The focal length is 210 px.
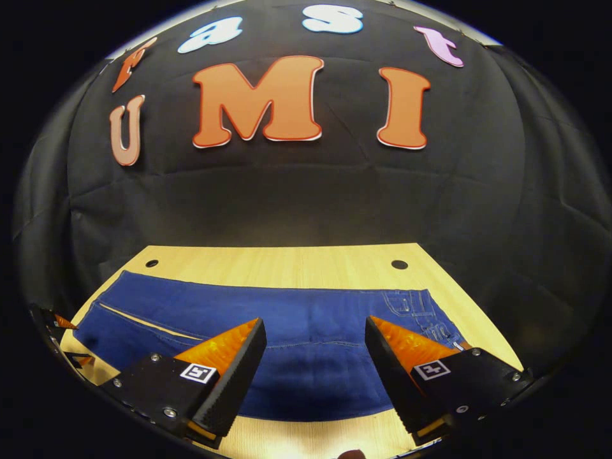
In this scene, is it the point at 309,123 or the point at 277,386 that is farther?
the point at 309,123

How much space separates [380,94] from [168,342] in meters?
0.797

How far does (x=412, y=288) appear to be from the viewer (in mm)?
430

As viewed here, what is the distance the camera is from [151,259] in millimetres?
569

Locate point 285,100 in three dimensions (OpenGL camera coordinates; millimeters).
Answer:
(-51, 359, -405)

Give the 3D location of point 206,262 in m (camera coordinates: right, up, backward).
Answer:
(-0.305, -0.112, -0.564)

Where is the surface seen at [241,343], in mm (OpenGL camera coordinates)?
(-40, -80, -103)

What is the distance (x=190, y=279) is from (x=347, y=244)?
481mm

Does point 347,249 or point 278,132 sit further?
point 347,249

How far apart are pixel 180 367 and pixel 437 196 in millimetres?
686

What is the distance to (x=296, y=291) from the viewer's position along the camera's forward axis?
441 mm

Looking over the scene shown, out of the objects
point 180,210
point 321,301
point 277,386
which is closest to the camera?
point 277,386

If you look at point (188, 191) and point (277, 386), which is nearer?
point (277, 386)

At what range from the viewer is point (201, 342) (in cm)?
28.7

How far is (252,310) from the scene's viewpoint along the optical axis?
1.251 ft

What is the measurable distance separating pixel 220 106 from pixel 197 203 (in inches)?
12.73

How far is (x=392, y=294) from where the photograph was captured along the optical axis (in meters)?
0.408

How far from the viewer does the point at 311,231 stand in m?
0.600

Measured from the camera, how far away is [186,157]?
0.474m

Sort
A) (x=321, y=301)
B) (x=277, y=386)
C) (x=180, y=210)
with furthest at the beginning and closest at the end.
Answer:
(x=180, y=210) → (x=321, y=301) → (x=277, y=386)

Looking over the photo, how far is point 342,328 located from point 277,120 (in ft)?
1.757

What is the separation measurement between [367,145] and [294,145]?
0.185 meters

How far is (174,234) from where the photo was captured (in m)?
0.607
